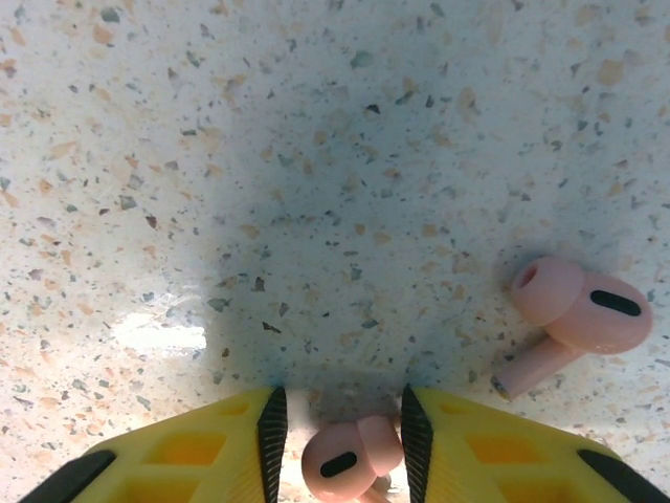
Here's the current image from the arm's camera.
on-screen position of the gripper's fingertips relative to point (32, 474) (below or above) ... above
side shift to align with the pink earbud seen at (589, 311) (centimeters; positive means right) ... 4.2
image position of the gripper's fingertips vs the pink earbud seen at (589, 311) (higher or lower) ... lower
